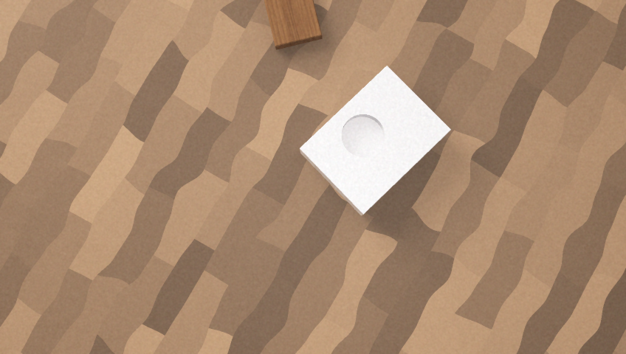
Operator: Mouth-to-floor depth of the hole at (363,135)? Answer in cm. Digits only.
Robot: 1.3
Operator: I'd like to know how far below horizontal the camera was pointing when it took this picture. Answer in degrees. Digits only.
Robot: 84
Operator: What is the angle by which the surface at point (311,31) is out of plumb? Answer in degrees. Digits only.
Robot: 90
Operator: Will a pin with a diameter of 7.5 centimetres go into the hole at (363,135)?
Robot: No
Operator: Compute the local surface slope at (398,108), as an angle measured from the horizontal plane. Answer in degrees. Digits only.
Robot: 0
